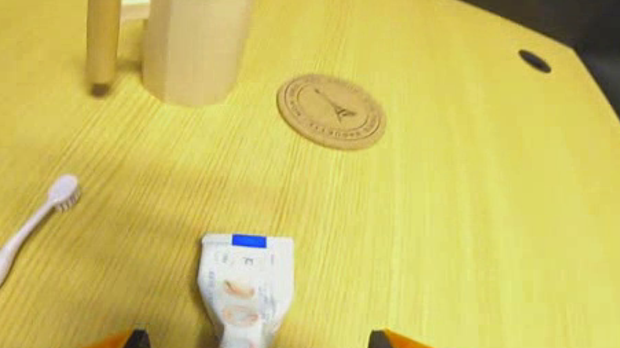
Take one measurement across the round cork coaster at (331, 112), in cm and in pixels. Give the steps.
Physical size: about 9.7 cm
Edge pixels: (277, 97), (386, 128)
Size in pixels = sqrt((386 - 277)^2 + (128 - 97)^2) = 113 px
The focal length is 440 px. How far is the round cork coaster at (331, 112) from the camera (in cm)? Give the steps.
Distance = focal length * physical size / size in pixels = 440 * 9.7 / 113 = 37.8 cm
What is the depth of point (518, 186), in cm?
34.6
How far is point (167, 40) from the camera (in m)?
0.287
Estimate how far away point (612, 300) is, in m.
0.261
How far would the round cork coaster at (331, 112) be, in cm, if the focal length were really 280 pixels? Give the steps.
Distance = focal length * physical size / size in pixels = 280 * 9.7 / 113 = 24.0 cm
